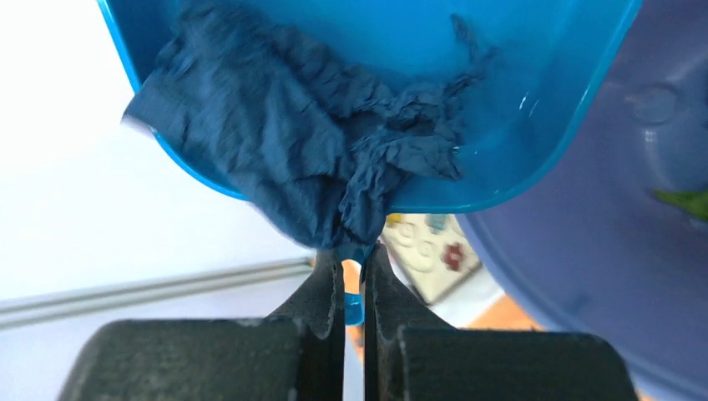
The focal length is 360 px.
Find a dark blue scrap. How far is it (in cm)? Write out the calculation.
Location: (256, 102)
Edge pixels: (141, 87), (460, 176)
Size in pixels = √((460 − 141)² + (176 − 87)²) = 331 px
Actual size ≈ 9.4 cm
Depth = focal length × actual size / size in pixels = 360 × 9.4 / 331 = 10.2 cm
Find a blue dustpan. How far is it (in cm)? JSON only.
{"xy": [556, 37], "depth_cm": 9.7}
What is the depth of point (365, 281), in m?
0.10
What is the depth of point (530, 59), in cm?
10.4
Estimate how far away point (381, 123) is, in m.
0.12
